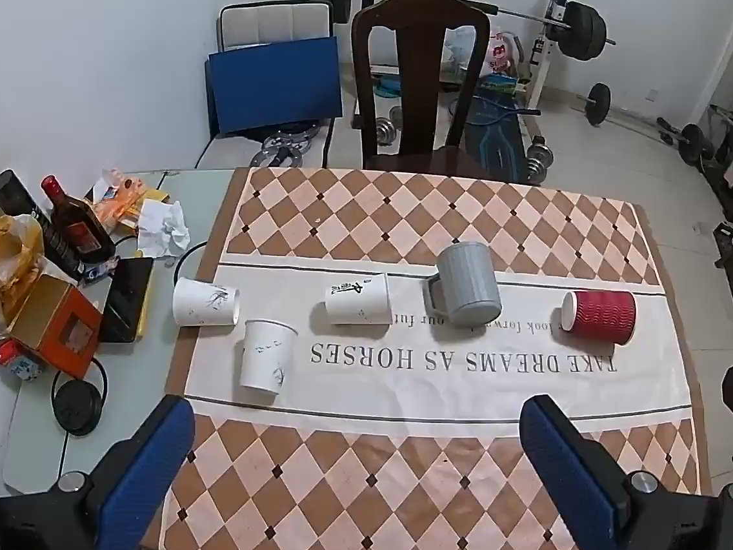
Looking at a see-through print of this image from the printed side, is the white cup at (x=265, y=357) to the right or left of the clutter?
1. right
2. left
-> 1
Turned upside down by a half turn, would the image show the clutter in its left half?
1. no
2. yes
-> 1
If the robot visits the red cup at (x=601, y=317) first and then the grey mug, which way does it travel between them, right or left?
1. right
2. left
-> 2
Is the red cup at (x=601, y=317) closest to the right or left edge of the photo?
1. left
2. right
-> 2
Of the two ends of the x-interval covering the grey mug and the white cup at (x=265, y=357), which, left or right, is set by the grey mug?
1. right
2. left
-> 1
